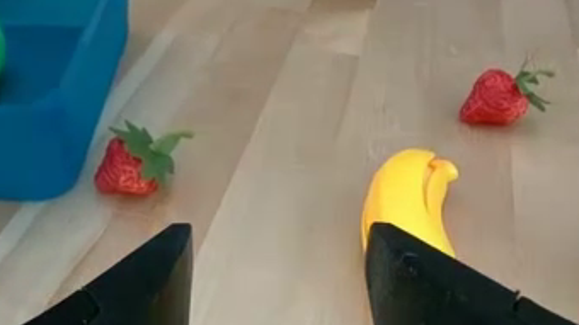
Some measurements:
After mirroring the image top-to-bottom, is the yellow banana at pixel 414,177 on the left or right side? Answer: right
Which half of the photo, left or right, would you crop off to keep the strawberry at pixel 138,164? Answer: right
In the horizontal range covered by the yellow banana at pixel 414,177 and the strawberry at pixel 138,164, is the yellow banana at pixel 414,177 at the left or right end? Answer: right
